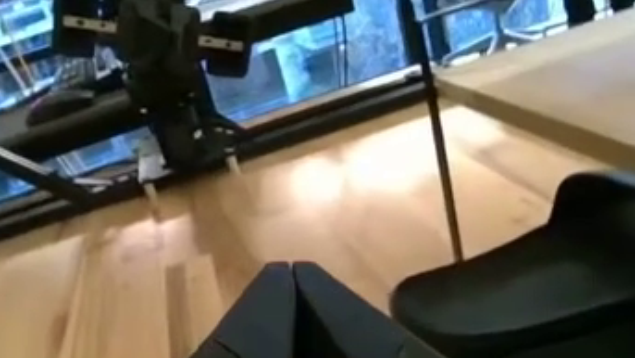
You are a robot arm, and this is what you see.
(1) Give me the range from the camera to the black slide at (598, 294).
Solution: roughly 33.7 centimeters
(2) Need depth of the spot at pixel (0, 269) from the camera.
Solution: roughly 62.4 centimeters
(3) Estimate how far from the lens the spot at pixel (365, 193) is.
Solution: roughly 58.5 centimeters
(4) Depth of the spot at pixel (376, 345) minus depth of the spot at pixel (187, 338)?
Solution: roughly -35.3 centimeters
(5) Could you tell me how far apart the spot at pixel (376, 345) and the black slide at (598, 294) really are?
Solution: roughly 30.0 centimeters
